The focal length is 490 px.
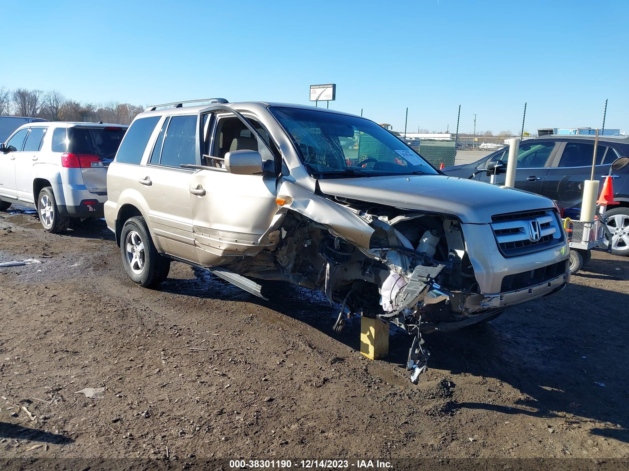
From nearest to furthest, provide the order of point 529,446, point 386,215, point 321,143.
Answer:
1. point 529,446
2. point 386,215
3. point 321,143

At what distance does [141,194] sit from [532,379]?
4.43m

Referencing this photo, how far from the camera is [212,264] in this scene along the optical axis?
186 inches

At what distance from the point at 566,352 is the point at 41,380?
447cm

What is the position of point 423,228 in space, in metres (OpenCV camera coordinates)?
(0.81, -0.05, 3.65)

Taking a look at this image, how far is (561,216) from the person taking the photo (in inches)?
289

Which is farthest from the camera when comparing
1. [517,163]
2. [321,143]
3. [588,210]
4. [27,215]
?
[27,215]

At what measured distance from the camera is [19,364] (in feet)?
12.9

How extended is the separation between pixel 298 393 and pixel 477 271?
1.55 m

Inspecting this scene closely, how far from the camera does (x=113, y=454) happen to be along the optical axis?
2.82 m

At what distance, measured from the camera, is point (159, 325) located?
4809 mm

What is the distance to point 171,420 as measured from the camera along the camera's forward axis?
3.19 m

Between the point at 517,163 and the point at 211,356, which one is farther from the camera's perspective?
the point at 517,163

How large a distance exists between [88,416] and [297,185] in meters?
2.22

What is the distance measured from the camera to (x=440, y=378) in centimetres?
389

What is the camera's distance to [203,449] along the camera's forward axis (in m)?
2.89

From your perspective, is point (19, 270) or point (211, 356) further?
point (19, 270)

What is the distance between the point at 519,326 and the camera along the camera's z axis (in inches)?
204

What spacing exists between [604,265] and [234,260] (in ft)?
20.0

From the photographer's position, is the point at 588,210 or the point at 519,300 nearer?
the point at 519,300

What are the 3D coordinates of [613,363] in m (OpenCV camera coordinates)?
(2.63, 1.13, 4.28)

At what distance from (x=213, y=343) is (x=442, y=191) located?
2425 millimetres

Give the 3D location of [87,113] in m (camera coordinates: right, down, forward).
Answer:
(-15.49, -8.37, 33.28)
